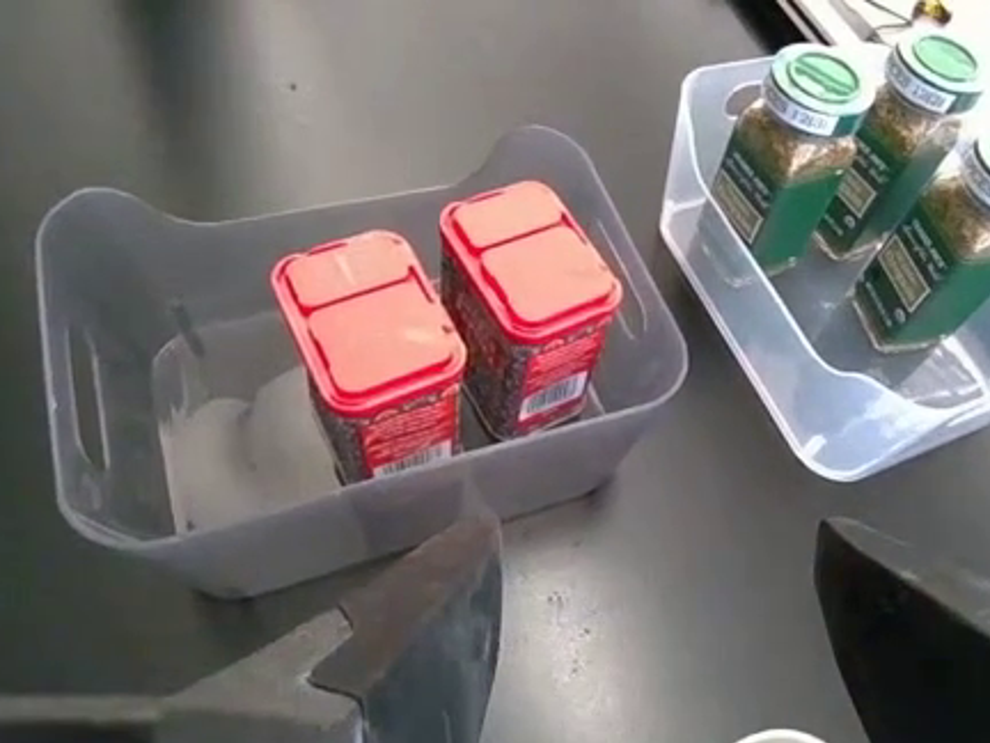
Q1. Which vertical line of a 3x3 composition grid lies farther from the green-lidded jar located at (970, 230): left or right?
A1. Left.

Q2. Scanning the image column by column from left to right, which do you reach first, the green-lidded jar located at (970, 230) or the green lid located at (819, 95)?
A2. The green lid.

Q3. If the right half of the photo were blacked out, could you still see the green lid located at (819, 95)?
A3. No.

